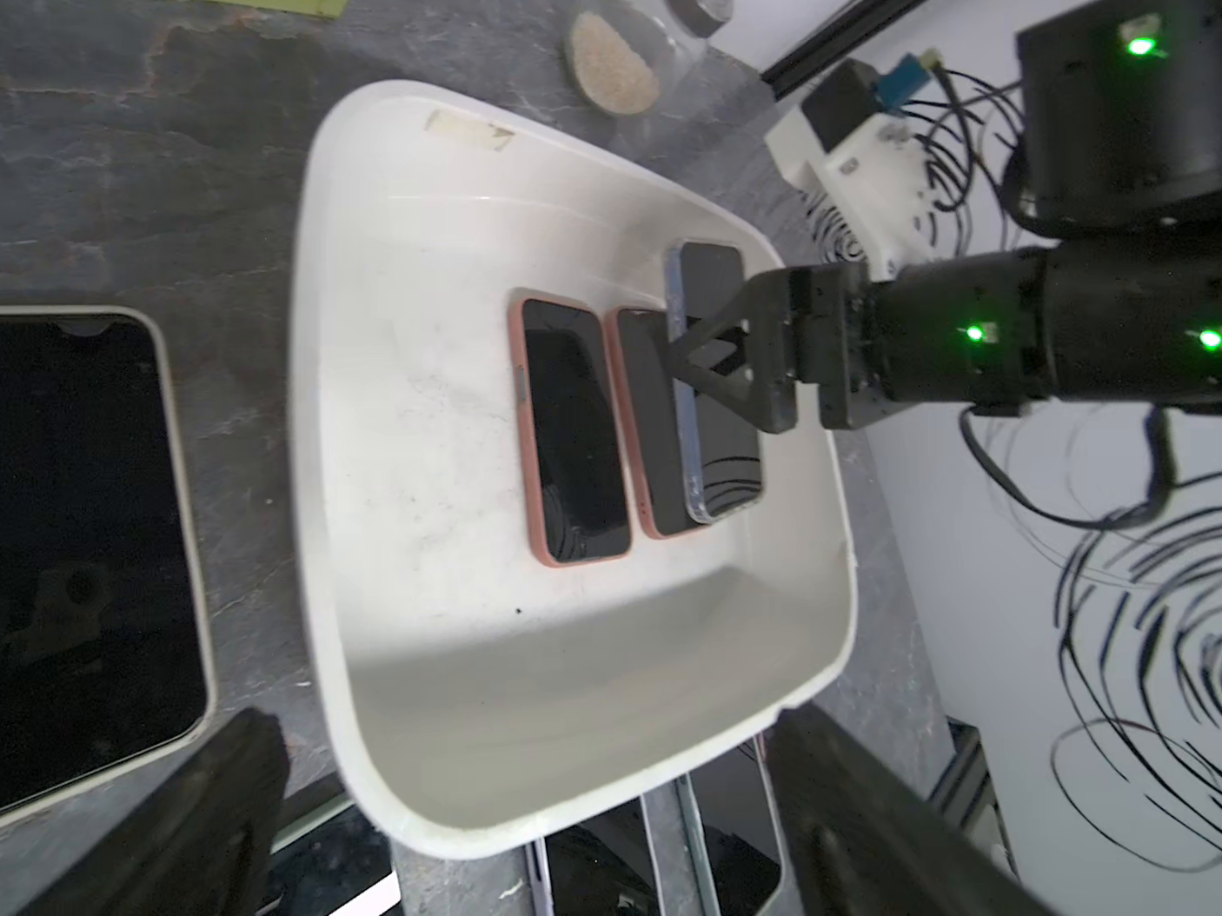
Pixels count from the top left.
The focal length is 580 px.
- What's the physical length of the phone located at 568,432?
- About 5.8 inches
